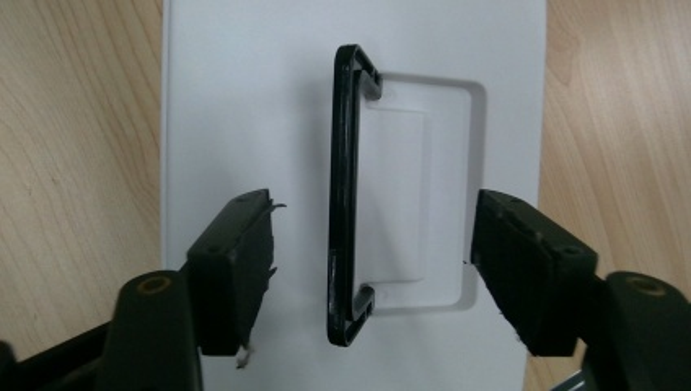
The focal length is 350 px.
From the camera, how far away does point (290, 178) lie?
15.2 centimetres

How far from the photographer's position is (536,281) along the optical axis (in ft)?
0.240

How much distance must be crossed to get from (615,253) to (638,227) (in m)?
0.023

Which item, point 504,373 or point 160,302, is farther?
point 504,373

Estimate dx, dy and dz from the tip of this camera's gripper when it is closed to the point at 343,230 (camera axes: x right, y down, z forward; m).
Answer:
(-0.009, 0.003, 0.006)

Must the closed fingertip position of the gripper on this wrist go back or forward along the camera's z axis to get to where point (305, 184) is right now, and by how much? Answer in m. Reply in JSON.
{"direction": "forward", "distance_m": 0.041}

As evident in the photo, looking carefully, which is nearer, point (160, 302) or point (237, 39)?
point (160, 302)

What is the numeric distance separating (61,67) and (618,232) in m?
0.317

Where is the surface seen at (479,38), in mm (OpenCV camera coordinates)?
(64, -75, 166)

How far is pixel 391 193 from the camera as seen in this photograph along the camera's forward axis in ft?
0.534

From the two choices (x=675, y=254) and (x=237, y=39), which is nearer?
(x=237, y=39)

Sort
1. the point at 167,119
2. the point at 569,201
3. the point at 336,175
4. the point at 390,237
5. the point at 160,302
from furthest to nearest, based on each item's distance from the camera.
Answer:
1. the point at 569,201
2. the point at 390,237
3. the point at 167,119
4. the point at 336,175
5. the point at 160,302

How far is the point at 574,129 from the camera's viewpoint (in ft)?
0.691

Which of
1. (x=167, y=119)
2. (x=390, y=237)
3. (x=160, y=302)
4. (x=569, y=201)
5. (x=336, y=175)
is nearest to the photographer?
(x=160, y=302)

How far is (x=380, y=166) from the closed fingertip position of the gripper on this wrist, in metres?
0.053

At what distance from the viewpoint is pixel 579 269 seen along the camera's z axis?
2.66 inches

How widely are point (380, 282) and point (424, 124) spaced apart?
0.250 ft

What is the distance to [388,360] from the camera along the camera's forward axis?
164 millimetres

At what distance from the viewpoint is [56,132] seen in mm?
158

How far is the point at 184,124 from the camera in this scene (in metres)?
0.142

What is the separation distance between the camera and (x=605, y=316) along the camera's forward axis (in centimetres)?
6.3

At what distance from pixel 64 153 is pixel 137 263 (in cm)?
5.9

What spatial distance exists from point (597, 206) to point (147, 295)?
24.7cm

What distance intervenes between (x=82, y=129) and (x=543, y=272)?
0.616 ft

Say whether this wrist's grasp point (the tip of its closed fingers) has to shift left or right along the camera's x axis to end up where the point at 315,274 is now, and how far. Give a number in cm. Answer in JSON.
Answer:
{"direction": "left", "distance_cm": 2.2}

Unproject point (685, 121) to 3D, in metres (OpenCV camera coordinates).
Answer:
(0.220, -0.048, 0.227)

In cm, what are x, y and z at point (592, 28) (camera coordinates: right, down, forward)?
(14.8, -10.0, 20.9)
